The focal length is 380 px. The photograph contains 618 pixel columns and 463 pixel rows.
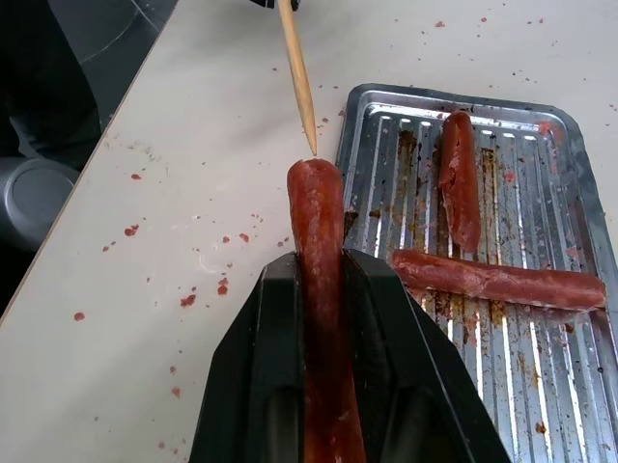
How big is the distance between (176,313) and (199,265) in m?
0.026

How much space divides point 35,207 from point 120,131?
16.1 cm

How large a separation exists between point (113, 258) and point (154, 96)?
124 millimetres

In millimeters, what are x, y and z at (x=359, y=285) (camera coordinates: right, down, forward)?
(12, 11, 80)

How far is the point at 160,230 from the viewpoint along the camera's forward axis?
0.205 metres

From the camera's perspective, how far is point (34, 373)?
0.537 feet

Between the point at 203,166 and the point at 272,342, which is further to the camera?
the point at 203,166

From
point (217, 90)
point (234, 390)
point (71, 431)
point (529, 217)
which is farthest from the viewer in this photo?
point (217, 90)

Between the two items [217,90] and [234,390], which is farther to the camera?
[217,90]

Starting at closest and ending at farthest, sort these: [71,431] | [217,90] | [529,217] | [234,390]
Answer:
[234,390] < [71,431] < [529,217] < [217,90]

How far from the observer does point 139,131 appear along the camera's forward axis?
24.2 cm

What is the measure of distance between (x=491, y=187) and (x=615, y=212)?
0.074 m

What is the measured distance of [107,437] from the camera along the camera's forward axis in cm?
15.6

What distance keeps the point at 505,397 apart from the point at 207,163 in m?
0.198

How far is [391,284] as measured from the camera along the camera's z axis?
7.5 cm

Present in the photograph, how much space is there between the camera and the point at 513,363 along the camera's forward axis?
176mm

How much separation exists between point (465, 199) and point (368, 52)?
6.08 inches

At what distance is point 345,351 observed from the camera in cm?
8.6

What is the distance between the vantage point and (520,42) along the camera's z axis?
30.4 cm

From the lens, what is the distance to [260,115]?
25.0 cm

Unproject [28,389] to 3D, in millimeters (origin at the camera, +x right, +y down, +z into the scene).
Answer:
(-117, 67, 161)

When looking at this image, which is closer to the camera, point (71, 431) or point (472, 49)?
point (71, 431)

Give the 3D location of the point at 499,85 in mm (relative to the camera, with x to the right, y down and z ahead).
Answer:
(145, -108, 278)
